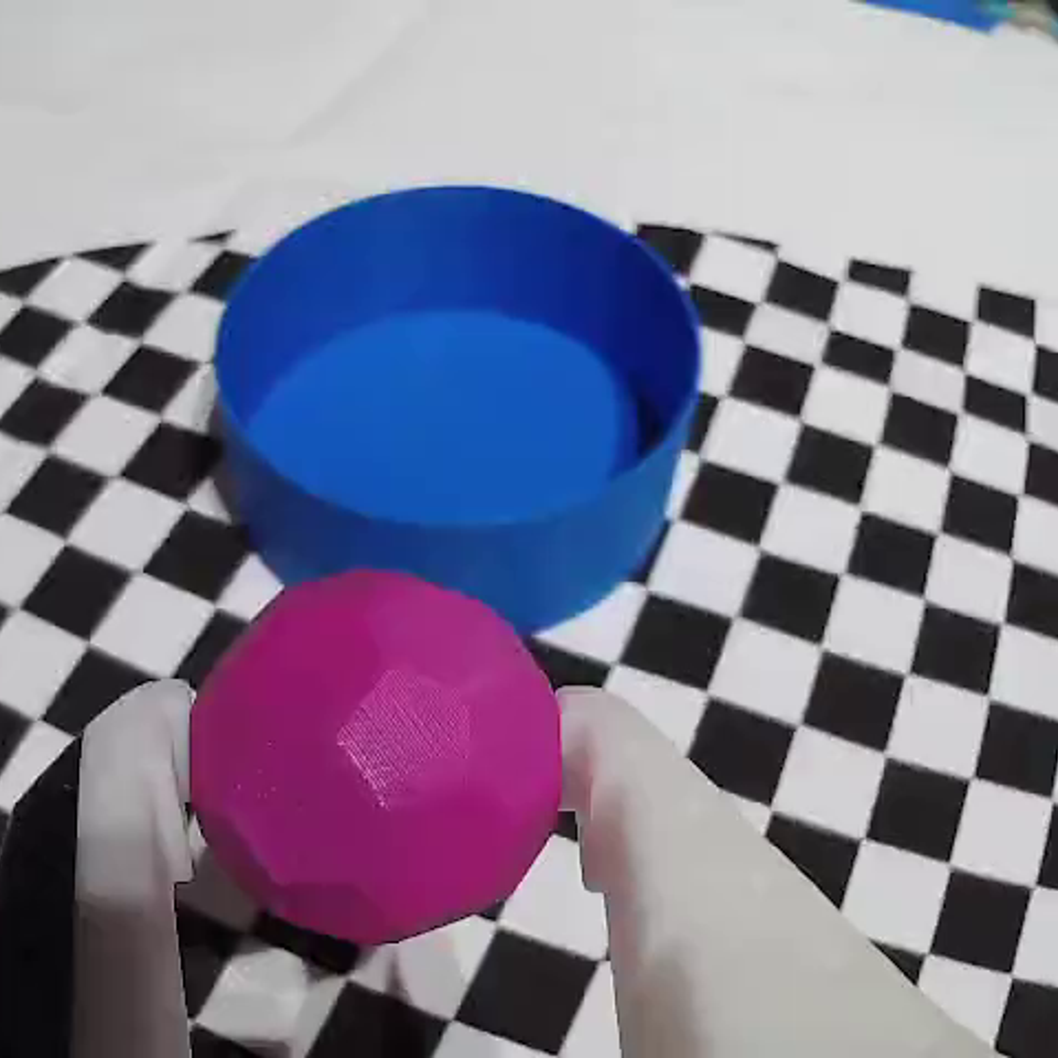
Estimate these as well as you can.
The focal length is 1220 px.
Query: Can I get the width of the pink ball?
1. 1.8 cm
2. 3.7 cm
Result: 2
